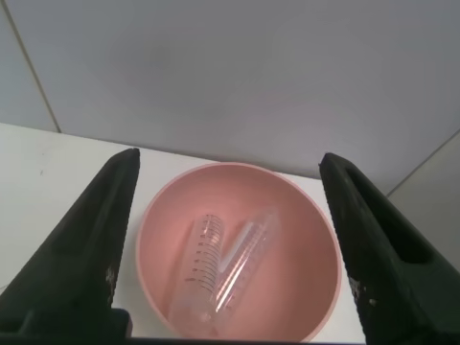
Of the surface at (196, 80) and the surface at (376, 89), the surface at (196, 80) is lower.
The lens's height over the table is 288 millimetres.
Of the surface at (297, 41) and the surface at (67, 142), the surface at (67, 142) is lower.
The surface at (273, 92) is 108 millimetres above the table.
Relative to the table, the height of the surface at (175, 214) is 48 millimetres.
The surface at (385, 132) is 83 millimetres above the table.
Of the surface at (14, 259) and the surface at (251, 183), the surface at (251, 183) is higher.
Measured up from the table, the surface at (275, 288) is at 17 millimetres.
